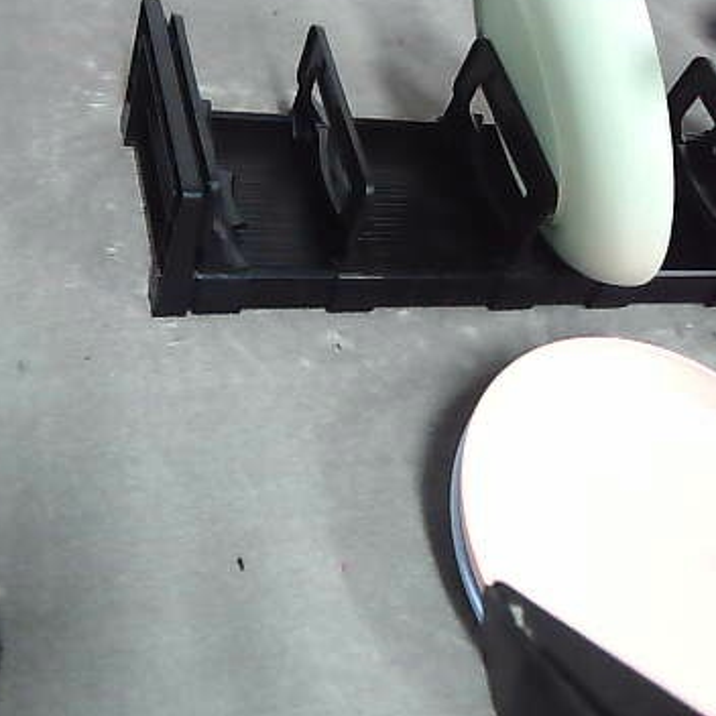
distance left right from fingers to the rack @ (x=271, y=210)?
Maybe 13 mm right.
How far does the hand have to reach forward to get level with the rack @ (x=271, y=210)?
Looks like 356 mm.
